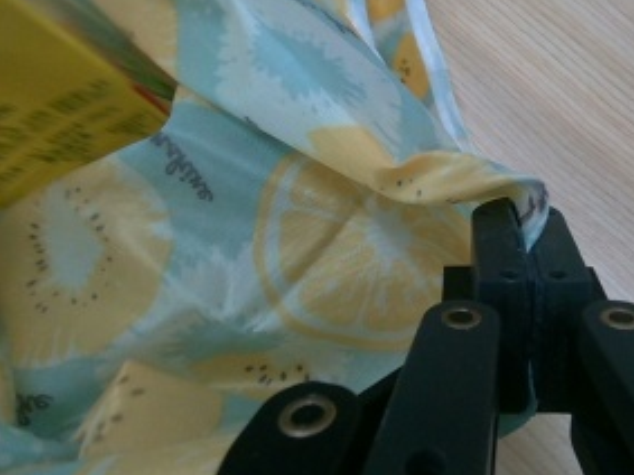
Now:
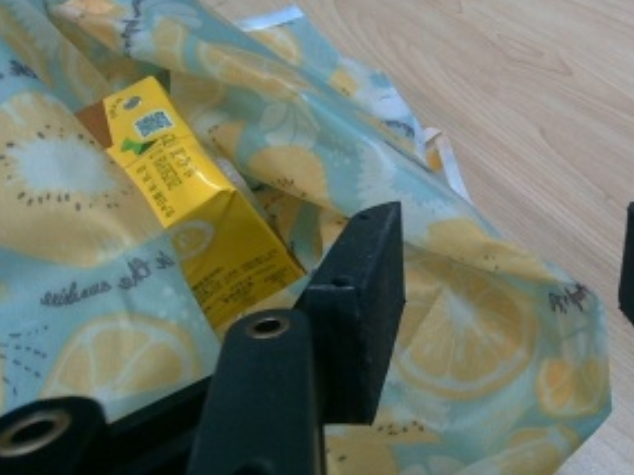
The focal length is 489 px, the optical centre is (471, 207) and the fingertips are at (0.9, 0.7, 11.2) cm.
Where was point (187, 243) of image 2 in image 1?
out of view
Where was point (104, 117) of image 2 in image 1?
out of view
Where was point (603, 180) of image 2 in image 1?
out of view
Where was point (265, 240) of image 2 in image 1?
[78, 66]
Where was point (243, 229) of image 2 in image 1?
[30, 48]
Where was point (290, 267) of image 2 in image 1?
[148, 113]
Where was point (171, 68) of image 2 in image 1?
out of view
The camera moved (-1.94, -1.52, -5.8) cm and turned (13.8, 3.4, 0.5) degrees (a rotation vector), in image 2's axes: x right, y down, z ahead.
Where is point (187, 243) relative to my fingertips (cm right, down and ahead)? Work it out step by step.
Match in image 1: out of view, so can't triangulate
Depth by eye ~ 13.3 cm
Right of the camera = (x - centre x) * depth / focal length = (187 - 471) * 13.3 / 489 = -7.7 cm
Down from the camera = (y - centre y) * depth / focal length = (243 - 207) * 13.3 / 489 = 1.0 cm
Offset = (right, down, depth) - fingertips = (-7.7, 1.0, 13.3) - (0.9, 0.7, 11.2) = (-8.6, 0.3, 2.1) cm
Is that point where the fingertips would close? no
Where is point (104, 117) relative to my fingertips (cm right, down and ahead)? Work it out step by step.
Match in image 1: out of view, so can't triangulate
Depth by eye ~ 14.9 cm
Right of the camera = (x - centre x) * depth / focal length = (104 - 471) * 14.9 / 489 = -11.2 cm
Down from the camera = (y - centre y) * depth / focal length = (117 - 207) * 14.9 / 489 = -2.7 cm
Offset = (right, down, depth) - fingertips = (-11.2, -2.7, 14.9) - (0.9, 0.7, 11.2) = (-12.1, -3.4, 3.7) cm
Is that point where the fingertips would close? no
